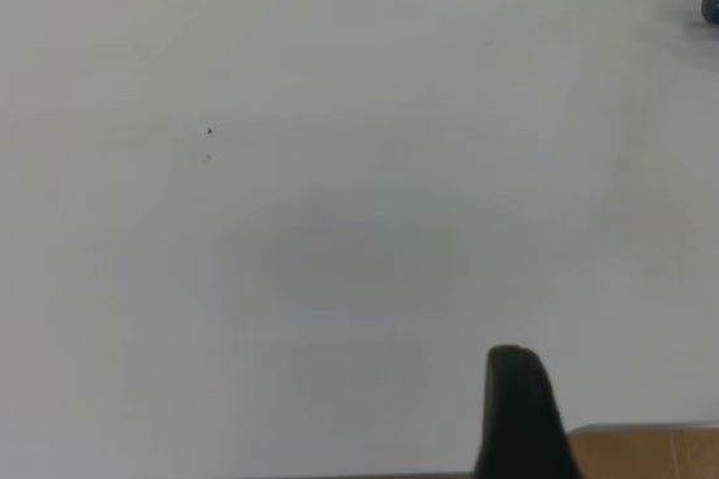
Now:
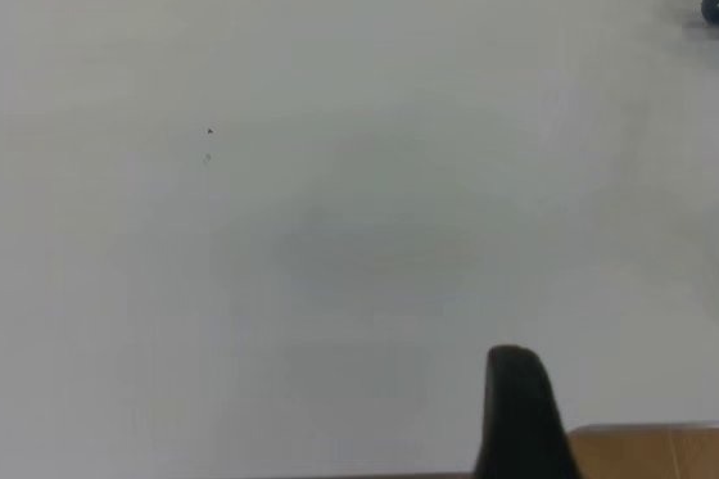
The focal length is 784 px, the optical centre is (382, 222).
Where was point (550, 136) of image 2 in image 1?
[550, 137]
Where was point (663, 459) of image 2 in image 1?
[663, 459]
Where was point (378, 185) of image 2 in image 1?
[378, 186]
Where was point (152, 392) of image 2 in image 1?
[153, 392]
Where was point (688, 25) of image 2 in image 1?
[688, 25]
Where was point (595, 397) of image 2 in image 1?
[595, 397]
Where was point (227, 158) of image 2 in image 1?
[228, 159]
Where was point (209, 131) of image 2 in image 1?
[209, 131]
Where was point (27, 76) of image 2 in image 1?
[28, 77]
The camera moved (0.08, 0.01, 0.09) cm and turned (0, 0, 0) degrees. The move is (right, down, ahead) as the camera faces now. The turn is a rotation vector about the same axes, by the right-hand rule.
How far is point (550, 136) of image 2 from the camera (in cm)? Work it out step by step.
Match in image 1: (550, 137)
Lens distortion: small
Corrected for the turn = (550, 137) rotated by (0, 0, 0) degrees = (550, 137)
Shift in y = 137 - 136 = 1 px, too small to triangulate
Estimated depth ≈ 55.5 cm
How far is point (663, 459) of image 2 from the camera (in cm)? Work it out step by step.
Match in image 1: (663, 459)
Lens distortion: small
Corrected for the turn = (663, 459) rotated by (0, 0, 0) degrees = (663, 459)
Shift in x = 663 - 663 = 0 px, too small to triangulate
Estimated depth ≈ 132.8 cm
